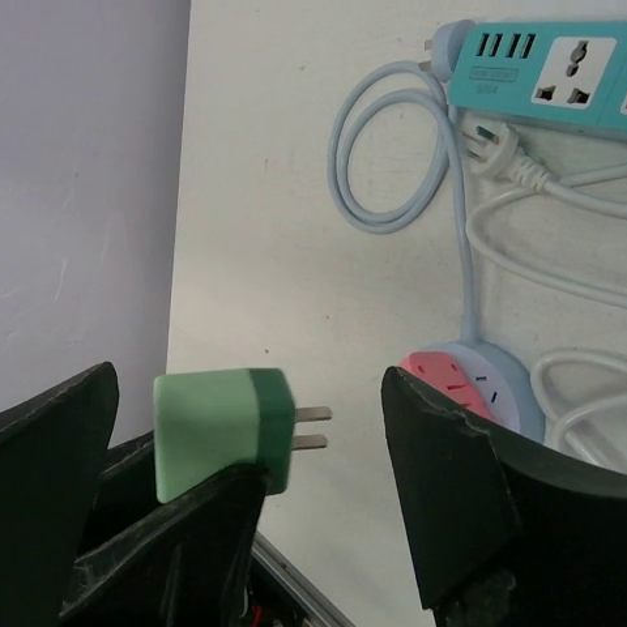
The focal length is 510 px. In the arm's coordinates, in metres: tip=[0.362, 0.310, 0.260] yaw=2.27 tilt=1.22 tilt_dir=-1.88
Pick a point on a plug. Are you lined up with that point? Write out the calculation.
Plug: at (222, 418)
Going straight down, the gripper lands at: (608, 359)
Error right in the image ≈ -0.014 m
Error up in the image ≈ -0.013 m
Image right, in the arm's axes = (cos(yaw), sin(yaw)) = (cos(2.27), sin(2.27)) = (-0.644, 0.765)
Image up, in the arm's axes = (-sin(yaw), cos(yaw)) = (-0.765, -0.644)
Move = error right × image right + error up × image up = -0.014 × (-0.644, 0.765) + (-0.013) × (-0.765, -0.644) = (0.019, -0.002) m
New position = tip + move = (0.362, 0.310) + (0.019, -0.002) = (0.381, 0.308) m
Distance to move = √(0.019² + (-0.002)²) = 0.019 m
Lined up (within 0.02 m)? 0.019 < 0.02, so yes
